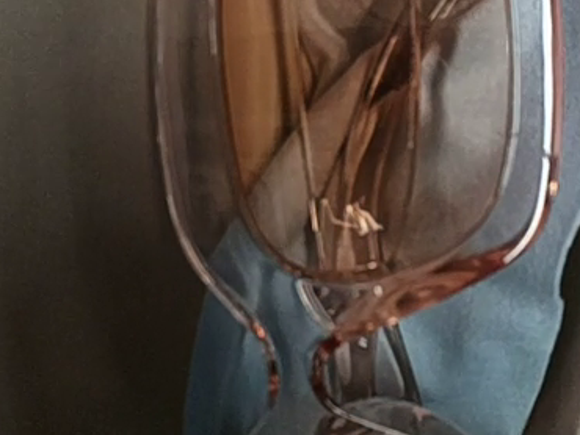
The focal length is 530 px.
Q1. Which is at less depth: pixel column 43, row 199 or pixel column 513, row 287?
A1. pixel column 513, row 287

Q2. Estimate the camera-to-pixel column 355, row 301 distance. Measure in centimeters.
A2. ~8.1 centimeters

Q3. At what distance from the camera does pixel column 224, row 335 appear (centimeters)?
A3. ~9.0 centimeters

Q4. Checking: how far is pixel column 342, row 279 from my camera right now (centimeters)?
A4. ~8.1 centimeters

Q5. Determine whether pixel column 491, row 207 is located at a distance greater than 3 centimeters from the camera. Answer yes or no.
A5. yes

